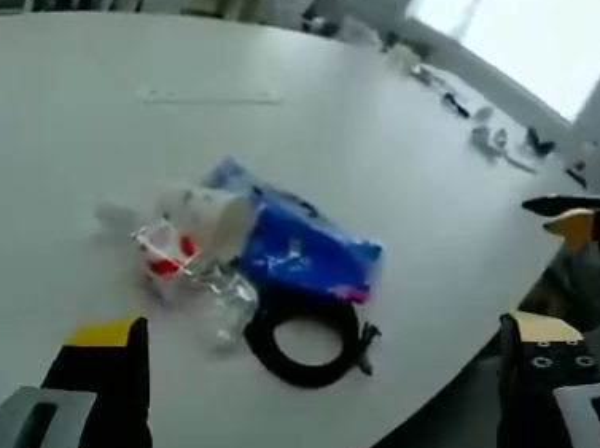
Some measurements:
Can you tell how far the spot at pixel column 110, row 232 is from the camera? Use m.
Maybe 0.315 meters.
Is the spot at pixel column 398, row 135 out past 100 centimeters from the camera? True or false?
false
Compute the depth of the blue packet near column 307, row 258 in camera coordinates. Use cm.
Maybe 33.7 centimeters.
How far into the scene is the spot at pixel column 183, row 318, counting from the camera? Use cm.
Close to 28.6 centimeters.
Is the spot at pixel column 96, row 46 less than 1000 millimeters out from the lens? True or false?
true
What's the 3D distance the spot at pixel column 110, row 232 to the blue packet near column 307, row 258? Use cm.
20.9 centimeters or so.
